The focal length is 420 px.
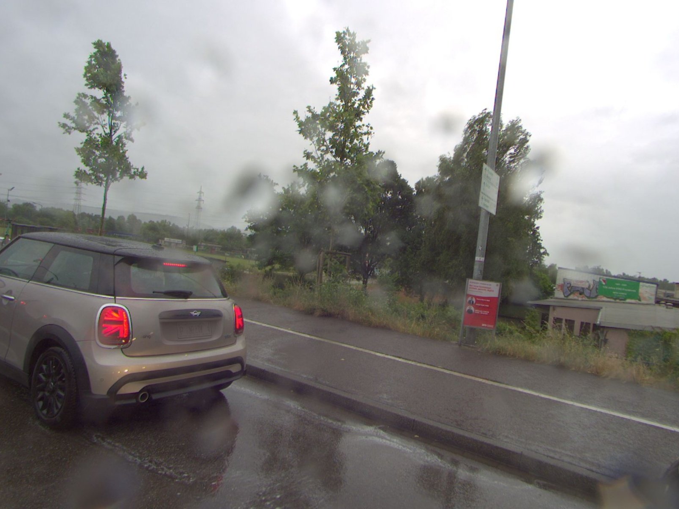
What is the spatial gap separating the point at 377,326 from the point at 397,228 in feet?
102

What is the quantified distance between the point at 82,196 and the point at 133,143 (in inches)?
192

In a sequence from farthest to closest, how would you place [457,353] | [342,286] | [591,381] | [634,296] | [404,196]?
[634,296] → [404,196] → [342,286] → [457,353] → [591,381]

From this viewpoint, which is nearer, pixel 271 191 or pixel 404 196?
pixel 404 196

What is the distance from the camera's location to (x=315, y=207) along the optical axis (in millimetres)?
11205

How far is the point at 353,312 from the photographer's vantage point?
9272mm

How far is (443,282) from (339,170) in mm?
25107

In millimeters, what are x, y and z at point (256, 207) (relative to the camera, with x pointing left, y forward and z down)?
(8865, 45276, -4869)

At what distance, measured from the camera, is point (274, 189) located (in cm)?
4478

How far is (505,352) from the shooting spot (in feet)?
24.4

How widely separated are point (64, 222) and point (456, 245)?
25812 millimetres

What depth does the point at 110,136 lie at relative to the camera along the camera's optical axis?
18.0 m

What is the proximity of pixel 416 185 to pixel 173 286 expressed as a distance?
37539 mm

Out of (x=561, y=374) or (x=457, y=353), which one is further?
(x=457, y=353)

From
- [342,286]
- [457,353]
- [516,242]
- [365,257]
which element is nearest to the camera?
[457,353]

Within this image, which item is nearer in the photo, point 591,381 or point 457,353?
point 591,381

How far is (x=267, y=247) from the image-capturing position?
42.7 m

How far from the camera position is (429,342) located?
7886 millimetres

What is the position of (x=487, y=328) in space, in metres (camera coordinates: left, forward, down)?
(-2.83, 7.85, 1.36)

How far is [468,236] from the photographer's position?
3238cm

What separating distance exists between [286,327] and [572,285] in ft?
169

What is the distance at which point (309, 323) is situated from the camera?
8435 millimetres

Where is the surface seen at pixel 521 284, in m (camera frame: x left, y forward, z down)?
(-21.38, 48.17, 3.38)
